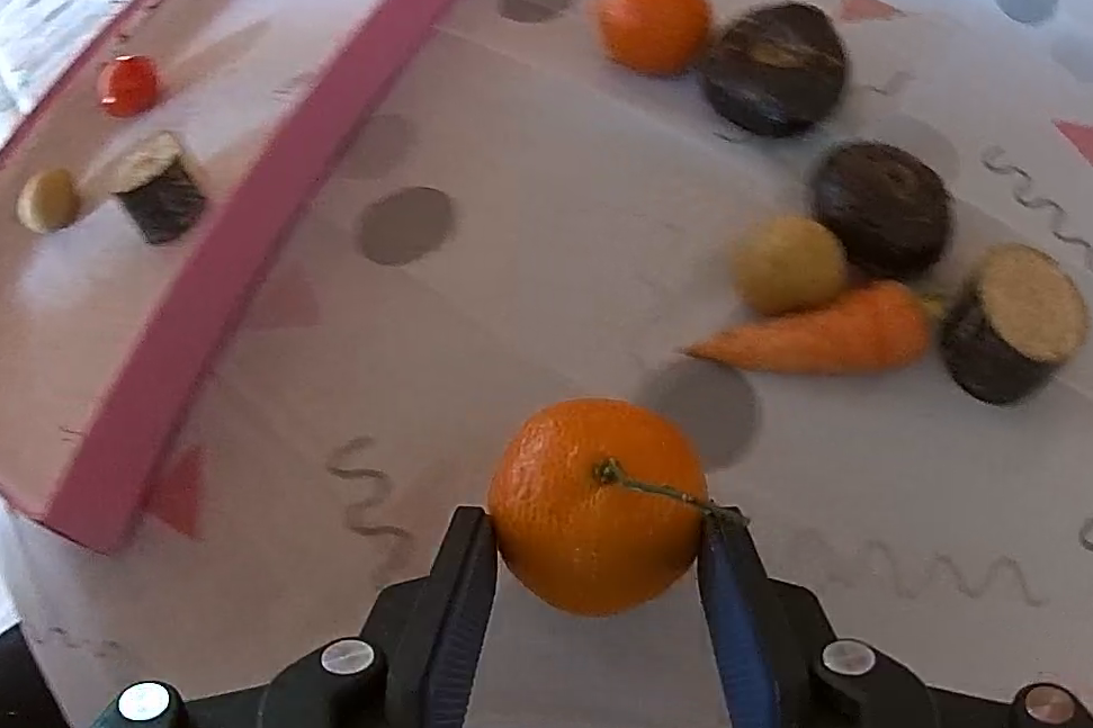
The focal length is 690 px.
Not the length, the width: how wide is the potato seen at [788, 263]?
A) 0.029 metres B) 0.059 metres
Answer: A
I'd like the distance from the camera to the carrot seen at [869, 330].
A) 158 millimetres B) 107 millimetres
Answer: A
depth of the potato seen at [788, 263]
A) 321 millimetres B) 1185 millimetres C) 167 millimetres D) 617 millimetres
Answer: C
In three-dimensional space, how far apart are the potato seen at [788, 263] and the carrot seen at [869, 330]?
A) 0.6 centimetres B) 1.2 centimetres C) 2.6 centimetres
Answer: C
